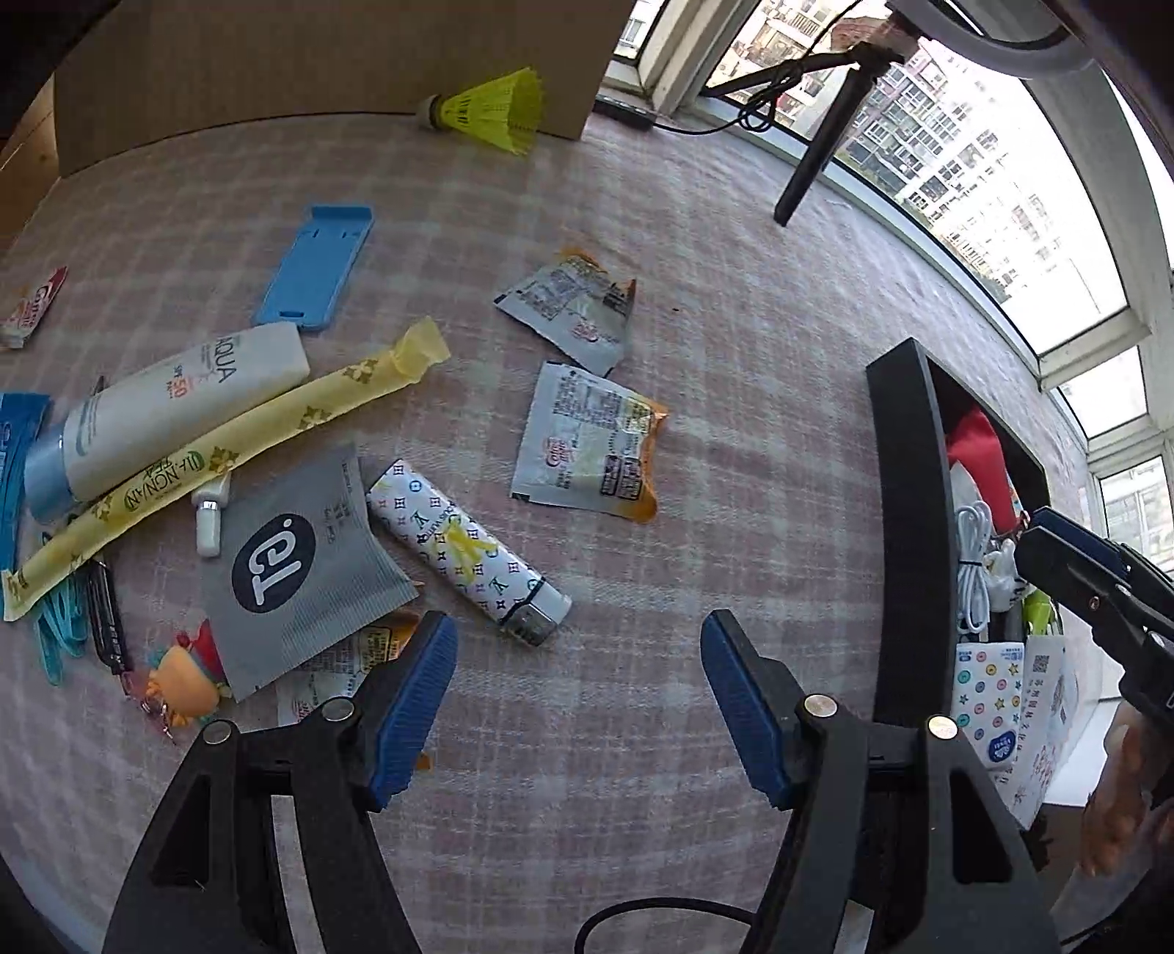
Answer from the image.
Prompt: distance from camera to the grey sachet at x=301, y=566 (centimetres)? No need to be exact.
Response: Around 12 centimetres.

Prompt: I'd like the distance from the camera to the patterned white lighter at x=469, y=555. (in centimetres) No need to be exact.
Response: Around 15 centimetres.

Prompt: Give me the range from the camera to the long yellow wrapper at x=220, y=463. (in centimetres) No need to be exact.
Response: Around 12 centimetres.

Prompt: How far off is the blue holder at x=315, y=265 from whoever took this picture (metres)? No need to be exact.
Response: Around 0.16 metres.

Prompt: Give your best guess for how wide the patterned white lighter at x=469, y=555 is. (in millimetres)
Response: Around 21 millimetres.

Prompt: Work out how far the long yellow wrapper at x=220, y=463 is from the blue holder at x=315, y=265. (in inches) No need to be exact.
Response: Around 4 inches.

